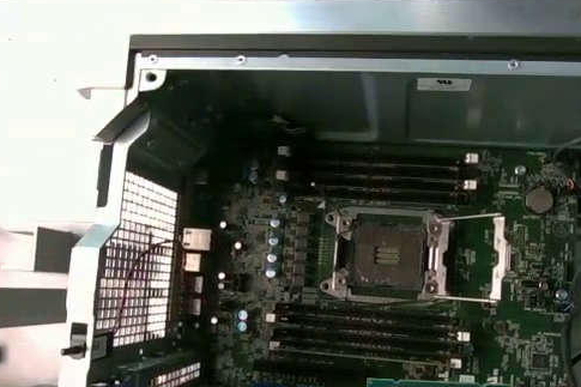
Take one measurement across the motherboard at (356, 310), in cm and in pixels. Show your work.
Actual size ≈ 29.2 cm
Endpoints: (187, 310), (568, 310)
Size in pixels = 568 - 187 = 381 px
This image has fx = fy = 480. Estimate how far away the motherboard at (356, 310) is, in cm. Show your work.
Distance from the camera = focal length * actual size / size in pixels = 480 * 29.2 / 381 = 36.8 cm
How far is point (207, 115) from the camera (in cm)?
33.5
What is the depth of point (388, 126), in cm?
34.9
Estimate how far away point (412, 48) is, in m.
0.24
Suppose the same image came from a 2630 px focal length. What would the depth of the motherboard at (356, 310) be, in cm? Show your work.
Distance from the camera = focal length * actual size / size in pixels = 2630 * 29.2 / 381 = 201.6 cm
